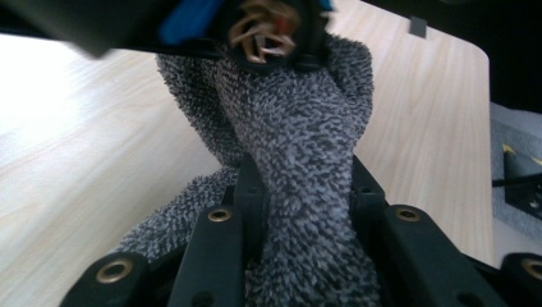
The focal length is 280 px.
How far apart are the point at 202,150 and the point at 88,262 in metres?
0.09

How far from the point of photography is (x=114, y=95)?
19.6 centimetres

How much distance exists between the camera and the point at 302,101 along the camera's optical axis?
7.8cm

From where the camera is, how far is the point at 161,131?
184 mm

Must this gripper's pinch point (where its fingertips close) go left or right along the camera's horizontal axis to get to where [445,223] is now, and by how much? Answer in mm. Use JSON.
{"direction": "right", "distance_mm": 103}

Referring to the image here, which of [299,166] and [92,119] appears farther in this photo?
[92,119]

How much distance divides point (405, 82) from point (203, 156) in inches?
8.15

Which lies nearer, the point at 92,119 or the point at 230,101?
the point at 230,101

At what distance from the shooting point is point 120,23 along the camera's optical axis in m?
0.05

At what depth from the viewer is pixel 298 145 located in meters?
0.07

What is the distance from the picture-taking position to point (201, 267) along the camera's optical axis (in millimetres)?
55

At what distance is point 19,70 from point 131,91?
0.255 feet

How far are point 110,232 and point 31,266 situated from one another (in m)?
0.03

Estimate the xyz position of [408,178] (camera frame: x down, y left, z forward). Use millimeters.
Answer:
(17, -97, 195)

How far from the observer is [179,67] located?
9.4 centimetres

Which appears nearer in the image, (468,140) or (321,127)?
(321,127)

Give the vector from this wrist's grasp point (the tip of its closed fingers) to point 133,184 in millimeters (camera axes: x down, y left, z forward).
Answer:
(10, 88, 45)

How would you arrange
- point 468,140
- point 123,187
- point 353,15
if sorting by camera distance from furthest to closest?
point 353,15
point 468,140
point 123,187

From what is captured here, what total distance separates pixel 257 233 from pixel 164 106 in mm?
155

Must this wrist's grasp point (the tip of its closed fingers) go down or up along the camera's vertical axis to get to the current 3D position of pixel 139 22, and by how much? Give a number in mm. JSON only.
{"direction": "up", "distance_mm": 33}

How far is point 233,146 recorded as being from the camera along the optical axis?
10.5 cm

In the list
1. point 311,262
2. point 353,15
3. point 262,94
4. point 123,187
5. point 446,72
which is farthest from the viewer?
point 353,15

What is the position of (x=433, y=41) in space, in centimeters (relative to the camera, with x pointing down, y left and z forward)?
(-13.4, -19.5, 33.0)

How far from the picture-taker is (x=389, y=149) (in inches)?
8.22

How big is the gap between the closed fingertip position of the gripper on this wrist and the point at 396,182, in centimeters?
11.0

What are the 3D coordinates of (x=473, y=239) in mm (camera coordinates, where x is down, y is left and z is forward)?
(54, -128, 173)
